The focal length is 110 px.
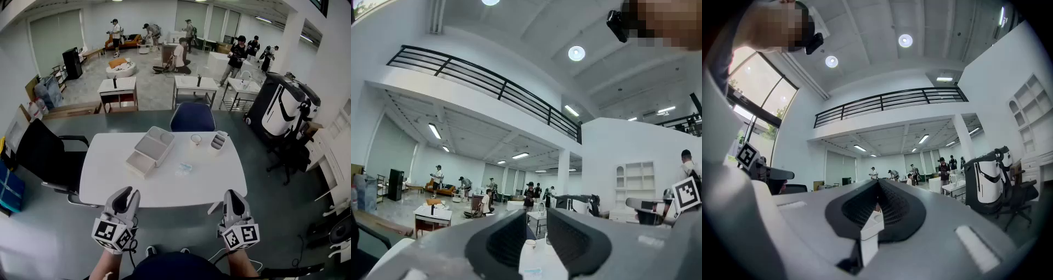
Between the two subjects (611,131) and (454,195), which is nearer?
(611,131)

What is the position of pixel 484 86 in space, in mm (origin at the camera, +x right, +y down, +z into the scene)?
(-978, -1268, 2305)

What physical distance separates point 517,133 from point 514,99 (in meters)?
0.870

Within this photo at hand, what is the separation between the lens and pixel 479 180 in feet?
15.999

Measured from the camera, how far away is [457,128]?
2.975m

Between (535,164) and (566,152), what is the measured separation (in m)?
2.488

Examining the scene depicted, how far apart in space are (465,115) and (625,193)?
4.395 meters

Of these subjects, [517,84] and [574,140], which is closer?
[517,84]

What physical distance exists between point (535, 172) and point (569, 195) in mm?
3246

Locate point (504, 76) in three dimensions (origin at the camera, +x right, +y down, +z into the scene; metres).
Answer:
(-0.611, -1.767, 2.747)

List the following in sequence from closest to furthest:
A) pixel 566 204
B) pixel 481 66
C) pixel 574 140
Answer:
pixel 566 204 < pixel 481 66 < pixel 574 140

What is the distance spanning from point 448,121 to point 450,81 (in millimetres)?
1518

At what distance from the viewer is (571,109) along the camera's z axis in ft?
17.348

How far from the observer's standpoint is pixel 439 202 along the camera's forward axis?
263.0 cm

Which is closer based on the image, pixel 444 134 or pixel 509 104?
pixel 509 104

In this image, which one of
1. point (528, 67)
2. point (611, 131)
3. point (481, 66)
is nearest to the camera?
point (481, 66)

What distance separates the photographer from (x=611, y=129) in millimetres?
2698

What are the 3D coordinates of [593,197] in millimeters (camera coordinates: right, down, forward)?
(1155, 963, 1448)

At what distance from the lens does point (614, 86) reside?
3828 mm

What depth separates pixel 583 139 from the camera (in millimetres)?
3457

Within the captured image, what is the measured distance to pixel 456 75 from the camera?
200.4cm

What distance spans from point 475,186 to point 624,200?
6.060 m

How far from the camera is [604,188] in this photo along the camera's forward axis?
2.292 meters
